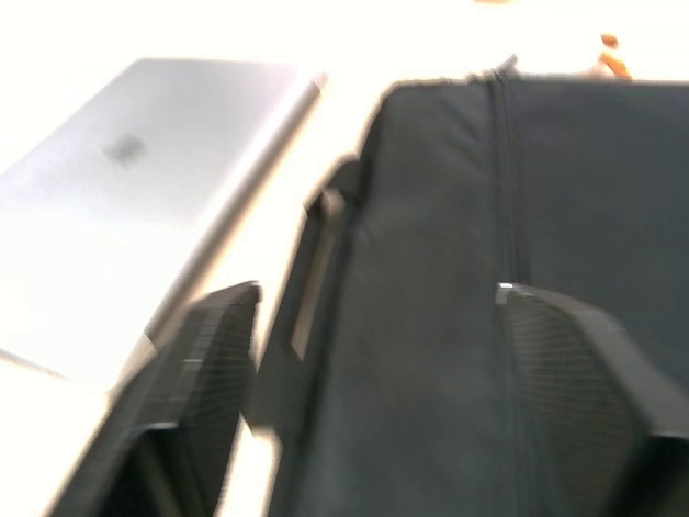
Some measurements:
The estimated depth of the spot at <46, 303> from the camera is 231 millimetres.
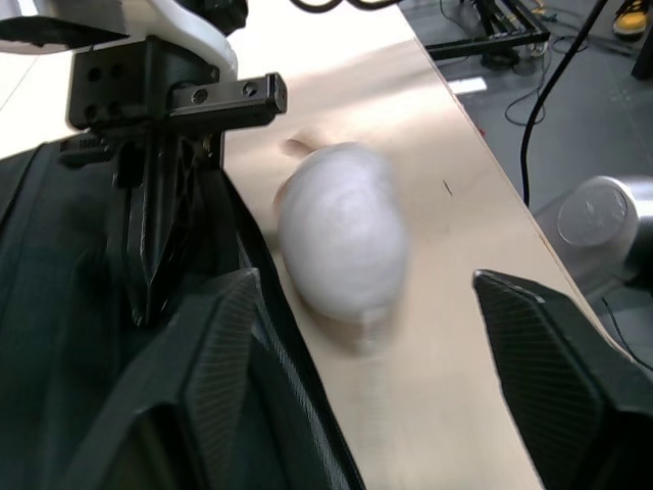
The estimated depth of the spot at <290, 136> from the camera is 251 millimetres.
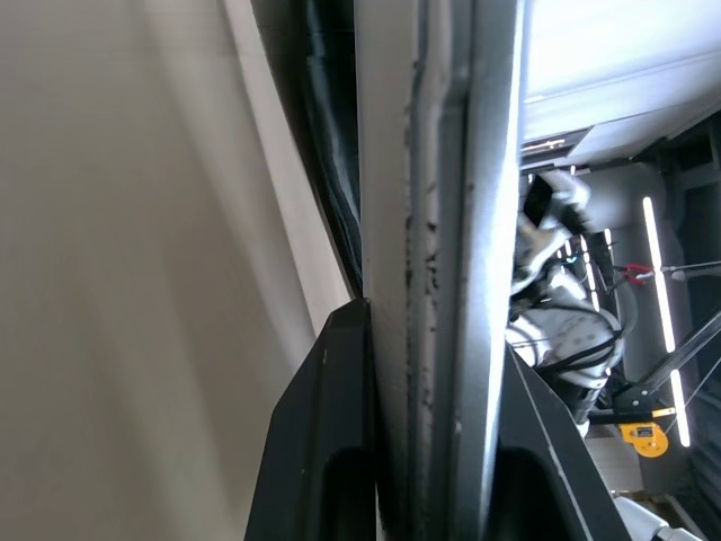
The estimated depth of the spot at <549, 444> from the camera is 62 millimetres.
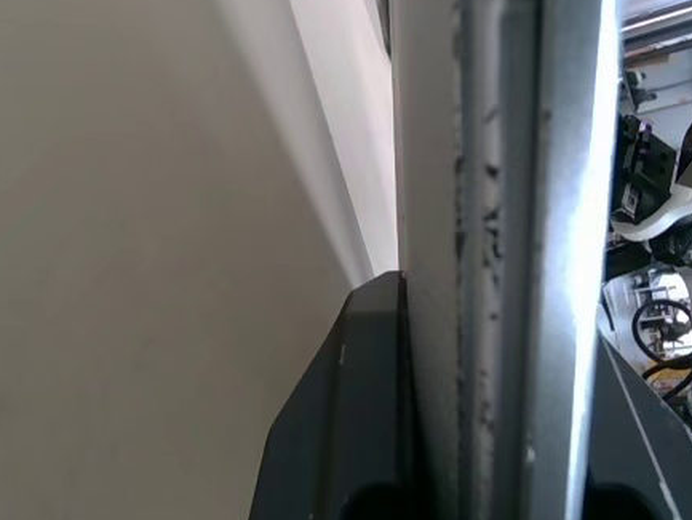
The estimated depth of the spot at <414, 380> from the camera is 67 millimetres.
